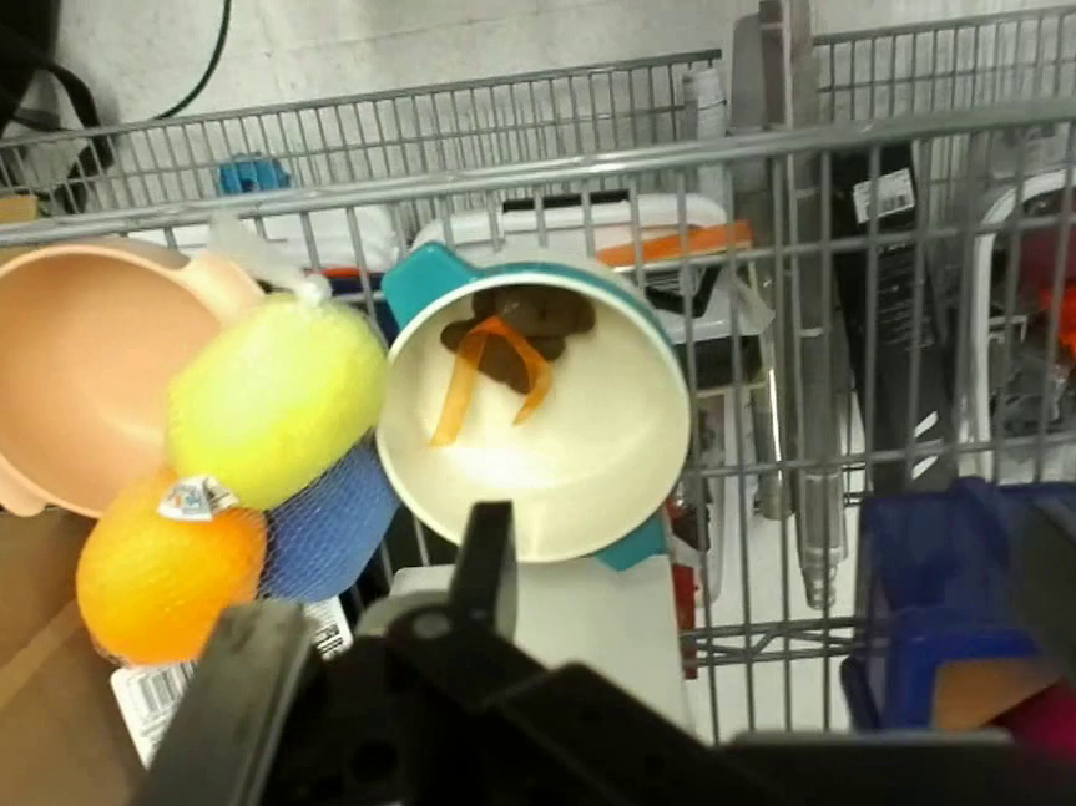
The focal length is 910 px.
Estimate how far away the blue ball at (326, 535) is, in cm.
35.4
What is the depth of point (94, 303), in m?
0.392
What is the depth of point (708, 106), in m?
0.909
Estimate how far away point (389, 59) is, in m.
1.016
